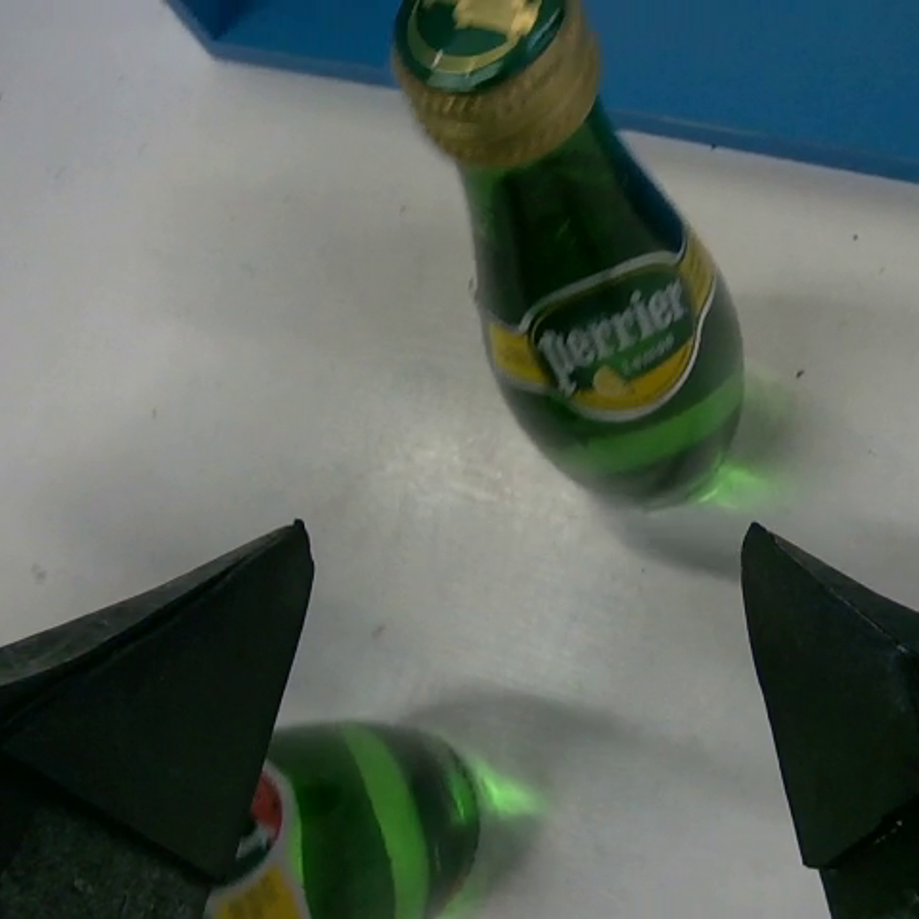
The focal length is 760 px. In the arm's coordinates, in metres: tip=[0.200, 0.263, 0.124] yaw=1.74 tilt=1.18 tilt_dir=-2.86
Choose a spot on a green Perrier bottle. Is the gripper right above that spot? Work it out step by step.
Green Perrier bottle: at (613, 343)
Where the gripper would land: (629, 605)
Offset right in the image ≈ 0.019 m (measured parallel to the ground, though from here the point appears left of the landing spot)
Offset up in the image ≈ 0.041 m
Image right, in the arm's axes = (cos(yaw), sin(yaw)) = (cos(1.74), sin(1.74)) = (-0.168, 0.986)
Image up, in the arm's axes = (-sin(yaw), cos(yaw)) = (-0.986, -0.168)
Move = offset right × image right + offset up × image up = 0.019 × (-0.168, 0.986) + 0.041 × (-0.986, -0.168) = (-0.044, 0.012) m
Goal = tip + move = (0.200, 0.263) + (-0.044, 0.012) = (0.156, 0.275) m
Length of the move = √((-0.044)² + 0.012²) = 0.046 m
Lined up (within 0.02 m)? 0.046 ≥ 0.02, so no
